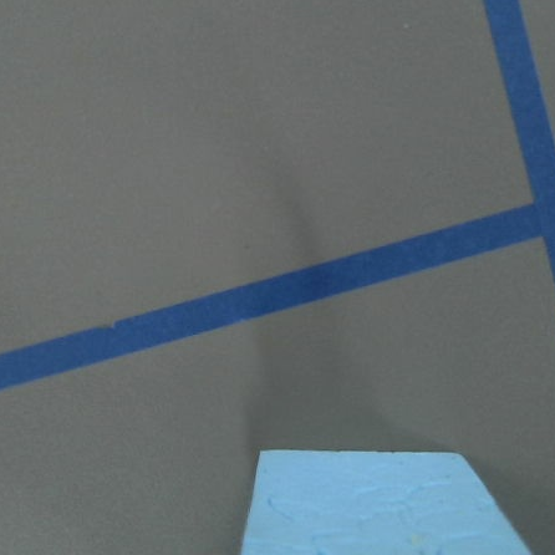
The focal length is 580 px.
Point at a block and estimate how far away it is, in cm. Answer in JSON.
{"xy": [319, 502], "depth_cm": 13.8}
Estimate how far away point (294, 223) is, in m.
0.167
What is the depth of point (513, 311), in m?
0.170
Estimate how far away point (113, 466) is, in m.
0.169
